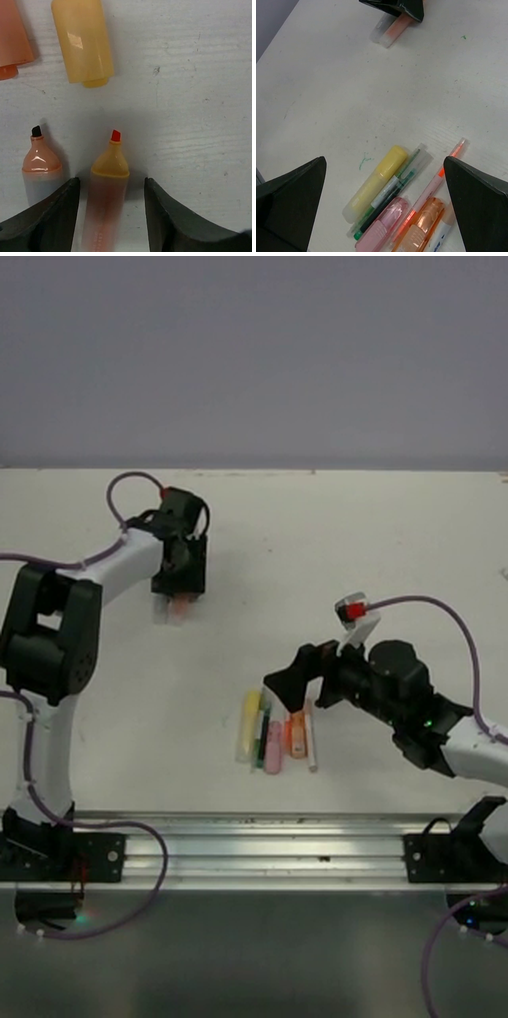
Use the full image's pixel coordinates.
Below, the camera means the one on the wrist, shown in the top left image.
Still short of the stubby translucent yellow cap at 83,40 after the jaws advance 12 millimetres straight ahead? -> Yes
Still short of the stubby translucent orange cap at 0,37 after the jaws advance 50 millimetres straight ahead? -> No
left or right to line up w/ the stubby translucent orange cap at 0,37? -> Left
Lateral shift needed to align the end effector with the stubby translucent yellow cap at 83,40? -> 0.013 metres left
